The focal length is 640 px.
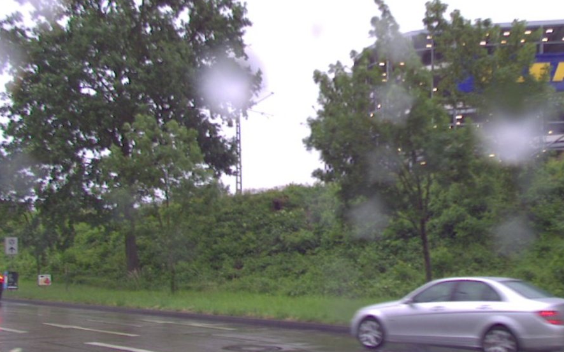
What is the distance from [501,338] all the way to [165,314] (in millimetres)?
14412

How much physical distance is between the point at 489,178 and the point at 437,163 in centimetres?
263

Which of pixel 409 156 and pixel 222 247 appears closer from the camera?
pixel 409 156

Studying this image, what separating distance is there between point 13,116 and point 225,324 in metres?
20.0

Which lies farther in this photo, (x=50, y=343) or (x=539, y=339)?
(x=50, y=343)

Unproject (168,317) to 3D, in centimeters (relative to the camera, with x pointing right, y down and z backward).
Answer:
(-380, 466, -2151)

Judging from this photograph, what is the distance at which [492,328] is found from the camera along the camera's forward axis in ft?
33.0

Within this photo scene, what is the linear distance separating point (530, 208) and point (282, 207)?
16.0 metres

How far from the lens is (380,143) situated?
18.8m

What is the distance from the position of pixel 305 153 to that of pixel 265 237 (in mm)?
18031

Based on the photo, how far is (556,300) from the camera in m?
9.45

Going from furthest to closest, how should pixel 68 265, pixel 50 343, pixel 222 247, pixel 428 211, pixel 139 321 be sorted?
1. pixel 68 265
2. pixel 222 247
3. pixel 139 321
4. pixel 428 211
5. pixel 50 343

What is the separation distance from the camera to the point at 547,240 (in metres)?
23.4

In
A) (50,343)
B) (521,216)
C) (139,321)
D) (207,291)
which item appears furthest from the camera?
(207,291)

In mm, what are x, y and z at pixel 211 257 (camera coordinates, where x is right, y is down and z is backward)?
(-4089, 4666, -37539)

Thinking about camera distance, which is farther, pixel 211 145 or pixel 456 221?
pixel 211 145

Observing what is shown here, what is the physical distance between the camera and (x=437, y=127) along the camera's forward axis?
59.4 feet

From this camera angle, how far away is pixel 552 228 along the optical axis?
24.0 metres

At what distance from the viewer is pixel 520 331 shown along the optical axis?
977cm

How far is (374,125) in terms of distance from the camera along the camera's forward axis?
19.1m

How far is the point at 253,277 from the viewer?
3200 centimetres

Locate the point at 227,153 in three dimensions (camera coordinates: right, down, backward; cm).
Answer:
(-328, -127, -3984)

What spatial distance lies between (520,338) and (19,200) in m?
31.3
